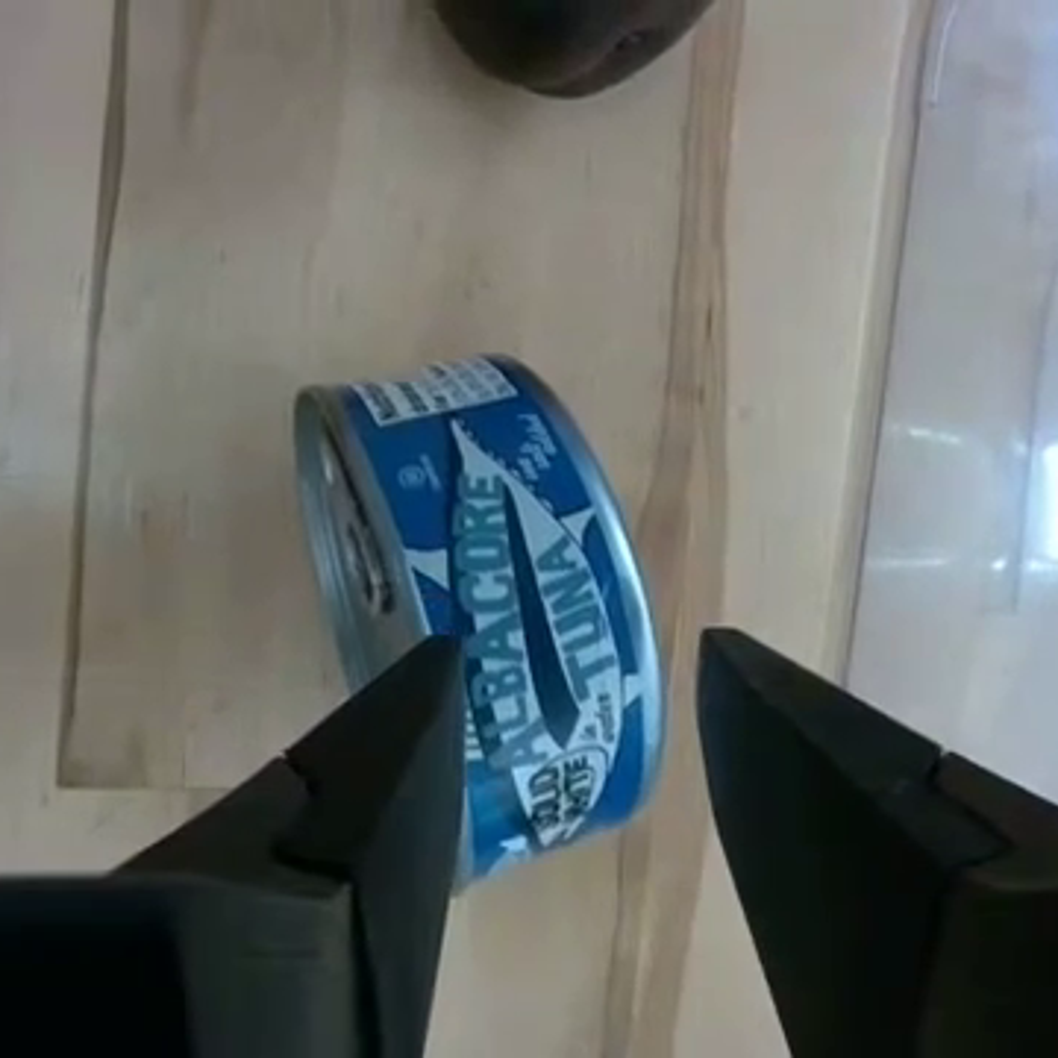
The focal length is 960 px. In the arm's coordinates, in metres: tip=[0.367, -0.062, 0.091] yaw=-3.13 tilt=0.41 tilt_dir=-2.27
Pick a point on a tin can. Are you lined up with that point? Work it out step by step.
Tin can: at (471, 548)
Where the gripper would land: (556, 658)
Error right in the picture ≈ -0.011 m
Error up in the picture ≈ 0.014 m
Picture right, in the arm's axes = (cos(yaw), sin(yaw)) = (cos(-3.13), sin(-3.13)) = (-1.000, -0.012)
Picture up, in the arm's axes = (-sin(yaw), cos(yaw)) = (0.012, -1.000)
Move = error right × picture right + error up × picture up = -0.011 × (-1.000, -0.012) + 0.014 × (0.012, -1.000) = (0.011, -0.014) m
New position = tip + move = (0.367, -0.062) + (0.011, -0.014) = (0.378, -0.076) m
Distance to move = √(0.011² + (-0.014)²) = 0.018 m
Lined up (within 0.02 m)? 0.018 < 0.02, so yes
